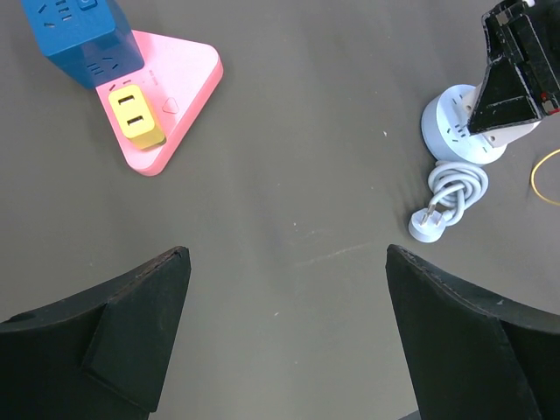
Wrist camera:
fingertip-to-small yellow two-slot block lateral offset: Left: 117 millimetres.
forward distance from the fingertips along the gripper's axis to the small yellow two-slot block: 141 millimetres.
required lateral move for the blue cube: Left.
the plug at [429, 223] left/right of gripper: Right.
